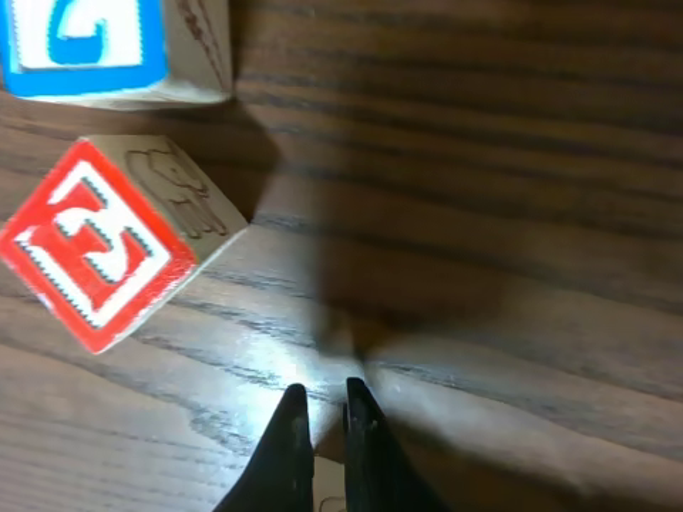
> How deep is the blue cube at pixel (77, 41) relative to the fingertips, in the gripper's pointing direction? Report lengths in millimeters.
9 millimeters
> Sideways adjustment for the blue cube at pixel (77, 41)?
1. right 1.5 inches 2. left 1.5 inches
2
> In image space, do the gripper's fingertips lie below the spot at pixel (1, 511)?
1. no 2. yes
1
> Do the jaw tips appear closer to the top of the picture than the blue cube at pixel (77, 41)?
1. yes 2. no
2
